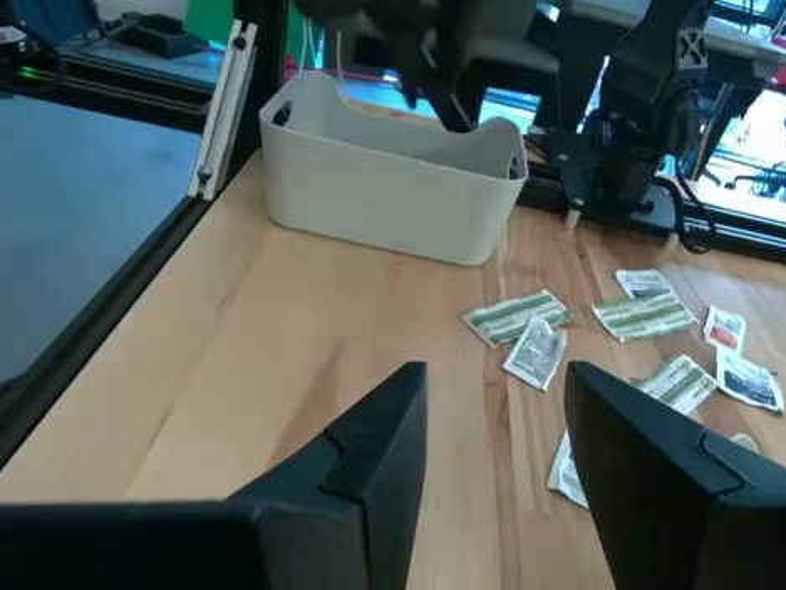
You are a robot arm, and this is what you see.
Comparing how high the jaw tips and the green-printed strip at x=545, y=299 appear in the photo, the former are lower.
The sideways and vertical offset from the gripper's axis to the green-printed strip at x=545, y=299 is 6 centimeters to the right and 10 centimeters down.
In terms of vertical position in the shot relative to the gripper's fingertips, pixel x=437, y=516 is further down.
